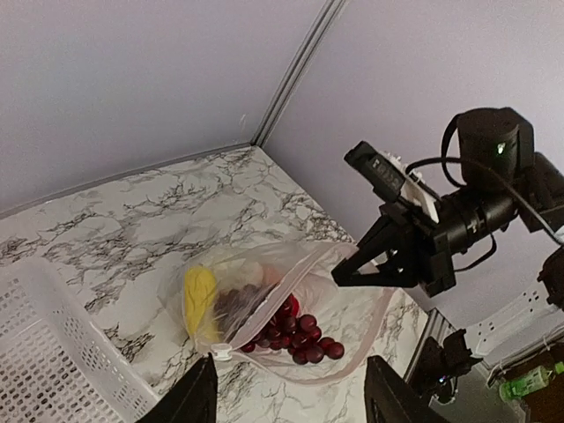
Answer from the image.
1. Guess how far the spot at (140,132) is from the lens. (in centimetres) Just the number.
54.7
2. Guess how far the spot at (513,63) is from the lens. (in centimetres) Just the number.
45.1
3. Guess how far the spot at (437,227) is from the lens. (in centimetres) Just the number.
23.3
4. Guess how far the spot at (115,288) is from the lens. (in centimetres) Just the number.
40.9
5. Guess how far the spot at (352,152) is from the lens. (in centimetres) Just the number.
24.3
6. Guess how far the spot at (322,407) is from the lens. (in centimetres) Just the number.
42.9
